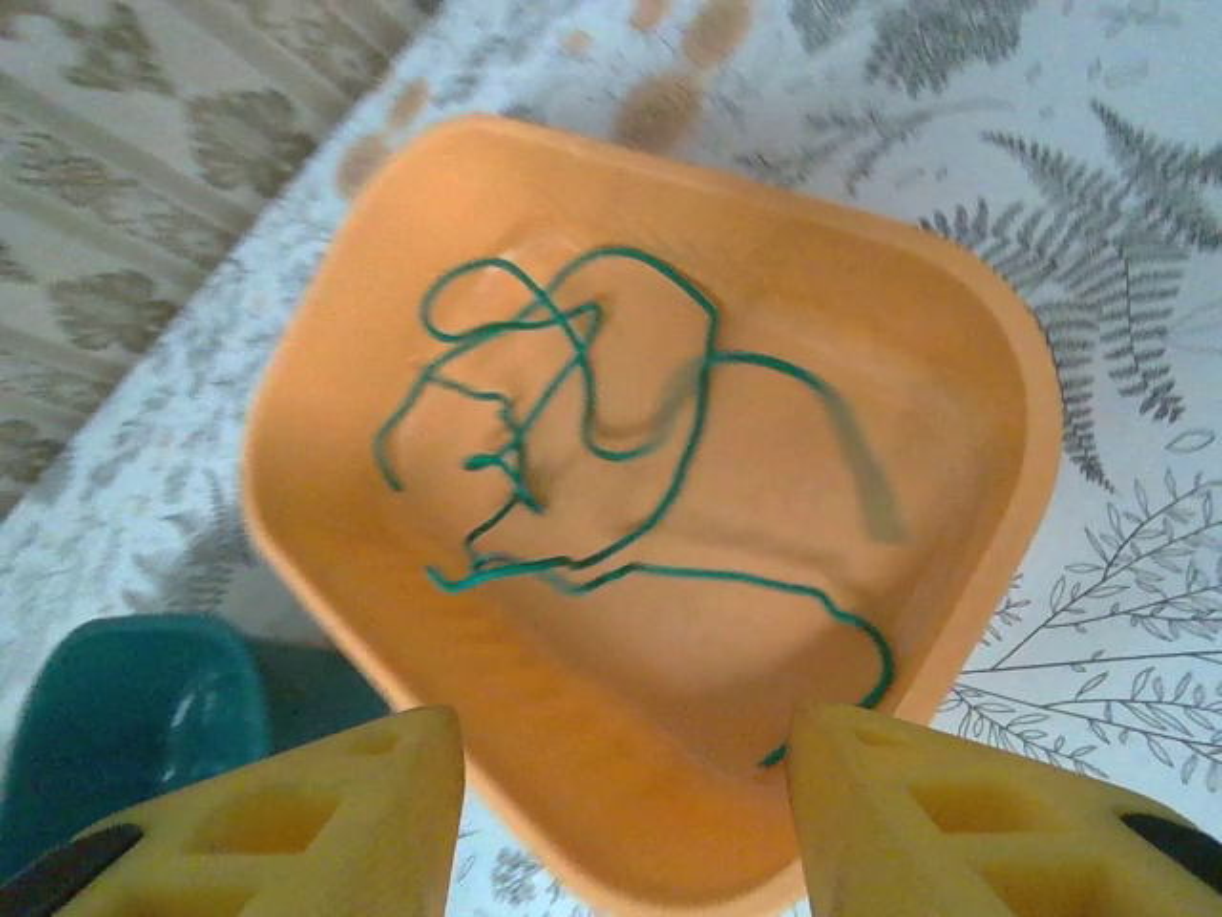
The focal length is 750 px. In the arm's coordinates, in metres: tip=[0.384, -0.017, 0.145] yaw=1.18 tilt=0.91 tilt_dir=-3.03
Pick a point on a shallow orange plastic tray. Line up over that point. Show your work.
Shallow orange plastic tray: pixel (621, 707)
Where the gripper would land: (880, 720)
Gap right in the picture ≈ -0.077 m
Gap up in the picture ≈ 0.005 m
Picture right, in the arm's axes = (cos(yaw), sin(yaw)) = (cos(1.18), sin(1.18)) = (0.381, 0.925)
Picture up, in the arm's axes = (-sin(yaw), cos(yaw)) = (-0.925, 0.381)
Move = gap right × picture right + gap up × picture up = -0.077 × (0.381, 0.925) + 0.005 × (-0.925, 0.381) = (-0.034, -0.069) m
Target = tip + move = (0.384, -0.017) + (-0.034, -0.069) = (0.350, -0.086) m
Length of the move = √((-0.034)² + (-0.069)²) = 0.077 m
Lined up to begin with (within 0.02 m)? 0.077 ≥ 0.02, so no
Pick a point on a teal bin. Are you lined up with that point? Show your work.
Teal bin: pixel (146, 705)
Where the gripper would land: (880, 720)
Gap right in the picture ≈ -0.315 m
Gap up in the picture ≈ 0.010 m
Picture right, in the arm's axes = (cos(yaw), sin(yaw)) = (cos(1.18), sin(1.18)) = (0.381, 0.925)
Picture up, in the arm's axes = (-sin(yaw), cos(yaw)) = (-0.925, 0.381)
Move = gap right × picture right + gap up × picture up = -0.315 × (0.381, 0.925) + 0.010 × (-0.925, 0.381) = (-0.129, -0.288) m
Target = tip + move = (0.384, -0.017) + (-0.129, -0.288) = (0.255, -0.305) m
Length of the move = √((-0.129)² + (-0.288)²) = 0.316 m
Lined up (within 0.02 m)? 0.316 ≥ 0.02, so no
